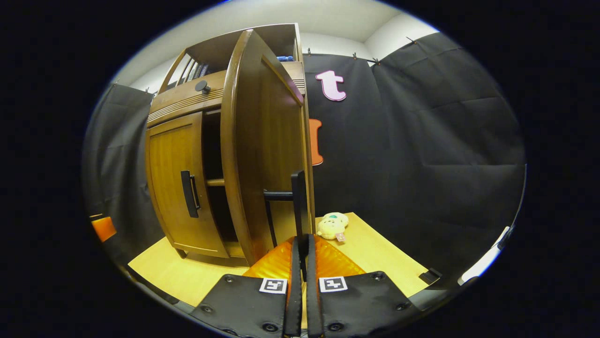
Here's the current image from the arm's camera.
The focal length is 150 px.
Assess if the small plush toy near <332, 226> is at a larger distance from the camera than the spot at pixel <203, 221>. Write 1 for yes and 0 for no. 1
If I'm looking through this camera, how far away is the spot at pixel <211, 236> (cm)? 36.5 cm.
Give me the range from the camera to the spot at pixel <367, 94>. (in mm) 913 mm.
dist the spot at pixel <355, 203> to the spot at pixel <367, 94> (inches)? 37.3 in.
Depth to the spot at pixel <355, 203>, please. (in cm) 102.5 cm.
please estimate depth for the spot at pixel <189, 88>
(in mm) 295 mm.
